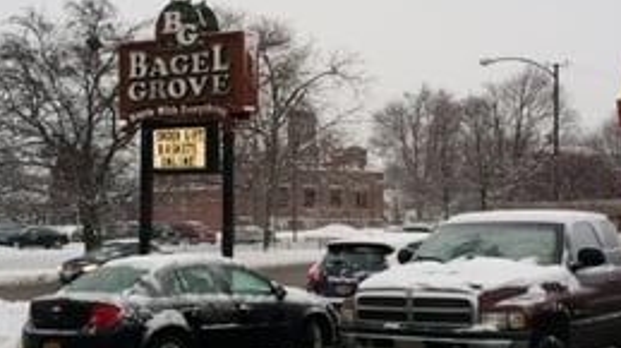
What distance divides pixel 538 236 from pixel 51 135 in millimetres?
37401

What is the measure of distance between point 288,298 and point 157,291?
7.69 ft

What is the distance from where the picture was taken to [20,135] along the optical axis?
47.7 m

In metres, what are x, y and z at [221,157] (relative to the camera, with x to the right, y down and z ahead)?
(-1.50, -0.28, 20.55)

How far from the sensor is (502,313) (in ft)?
37.6

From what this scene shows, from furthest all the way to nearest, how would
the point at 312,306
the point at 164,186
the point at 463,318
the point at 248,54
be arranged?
1. the point at 164,186
2. the point at 248,54
3. the point at 312,306
4. the point at 463,318

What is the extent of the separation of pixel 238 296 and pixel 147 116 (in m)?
6.39

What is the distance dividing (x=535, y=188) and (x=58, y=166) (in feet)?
87.9

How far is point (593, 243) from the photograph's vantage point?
13495 mm

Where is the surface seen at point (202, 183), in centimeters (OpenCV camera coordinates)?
(-688, 61, 7759)

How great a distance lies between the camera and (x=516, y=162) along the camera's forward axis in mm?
79458

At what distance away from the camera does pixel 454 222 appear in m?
13.8

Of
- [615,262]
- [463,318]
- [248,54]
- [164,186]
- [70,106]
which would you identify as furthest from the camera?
[164,186]

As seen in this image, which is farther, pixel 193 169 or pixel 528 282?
pixel 193 169

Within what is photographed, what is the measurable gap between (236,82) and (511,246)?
8.21 m

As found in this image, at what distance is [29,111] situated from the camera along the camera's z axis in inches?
1885

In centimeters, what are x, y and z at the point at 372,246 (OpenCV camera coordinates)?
(106, 123, 2079)

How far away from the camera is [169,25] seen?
2086 cm

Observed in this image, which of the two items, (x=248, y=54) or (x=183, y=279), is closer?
(x=183, y=279)

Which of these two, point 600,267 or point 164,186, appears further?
point 164,186

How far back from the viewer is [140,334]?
13.9 meters

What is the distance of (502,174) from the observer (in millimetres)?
78672

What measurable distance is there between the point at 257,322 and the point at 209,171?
17.3 feet
